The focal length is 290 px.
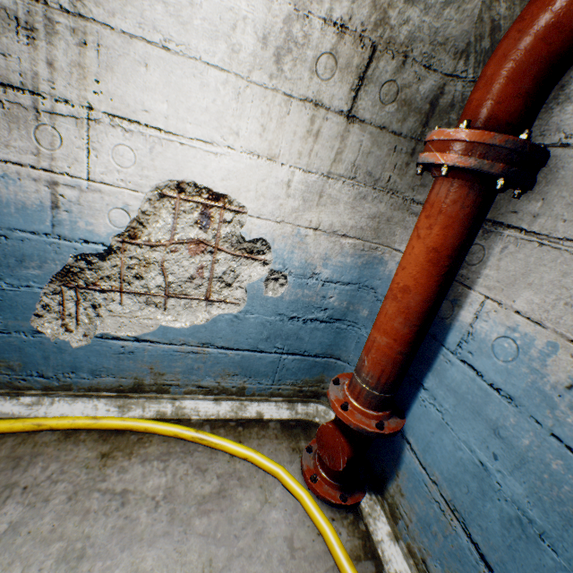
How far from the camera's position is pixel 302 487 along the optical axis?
1.87m

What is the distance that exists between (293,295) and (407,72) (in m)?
1.45

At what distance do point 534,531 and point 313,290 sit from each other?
1.52 metres

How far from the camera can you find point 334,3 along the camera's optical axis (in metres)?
1.31

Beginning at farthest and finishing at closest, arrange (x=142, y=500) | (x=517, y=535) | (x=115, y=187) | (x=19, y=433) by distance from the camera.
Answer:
(x=19, y=433), (x=142, y=500), (x=115, y=187), (x=517, y=535)

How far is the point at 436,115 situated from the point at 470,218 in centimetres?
80

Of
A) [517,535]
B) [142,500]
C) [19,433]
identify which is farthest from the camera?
[19,433]

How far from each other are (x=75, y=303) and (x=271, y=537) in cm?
178

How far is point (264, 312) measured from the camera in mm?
2047

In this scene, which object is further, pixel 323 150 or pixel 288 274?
pixel 288 274

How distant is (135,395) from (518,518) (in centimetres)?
222

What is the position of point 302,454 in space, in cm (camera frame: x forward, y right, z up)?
(217, 12, -127)

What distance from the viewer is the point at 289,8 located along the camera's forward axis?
1.31 metres

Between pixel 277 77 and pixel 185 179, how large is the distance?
0.71 m

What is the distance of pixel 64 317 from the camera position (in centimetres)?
175

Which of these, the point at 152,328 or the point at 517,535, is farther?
the point at 152,328

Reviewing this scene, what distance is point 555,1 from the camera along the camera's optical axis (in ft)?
3.14

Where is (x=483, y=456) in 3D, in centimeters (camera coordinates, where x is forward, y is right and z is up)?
(129, 88, -76)

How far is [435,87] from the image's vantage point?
159 centimetres

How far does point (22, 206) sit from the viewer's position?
4.83ft

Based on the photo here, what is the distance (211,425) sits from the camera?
2.20m

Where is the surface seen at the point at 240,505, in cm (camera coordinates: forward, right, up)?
(174, -28, -133)

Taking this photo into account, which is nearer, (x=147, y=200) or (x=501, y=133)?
(x=501, y=133)
